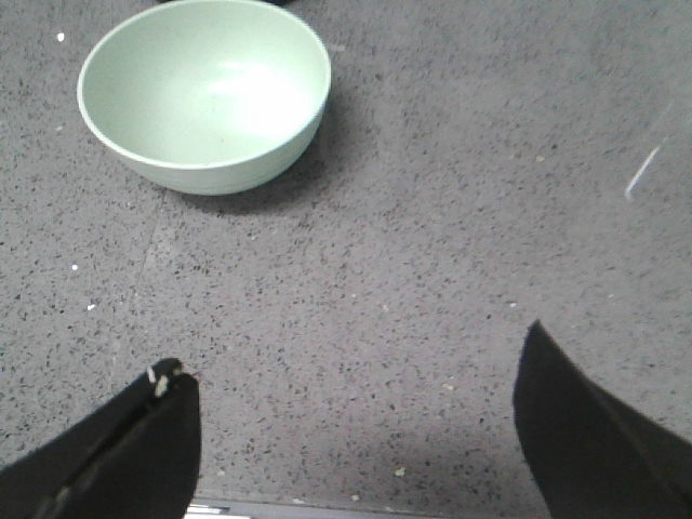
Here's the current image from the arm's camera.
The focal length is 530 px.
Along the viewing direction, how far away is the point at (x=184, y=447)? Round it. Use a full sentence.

In camera coordinates, the point at (x=184, y=447) has a depth of 11 cm.

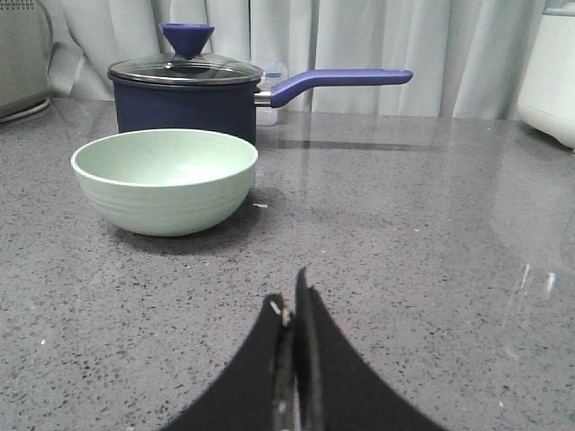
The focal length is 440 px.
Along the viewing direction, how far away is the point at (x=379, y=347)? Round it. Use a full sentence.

In camera coordinates, the point at (x=379, y=347) has a depth of 23 cm.

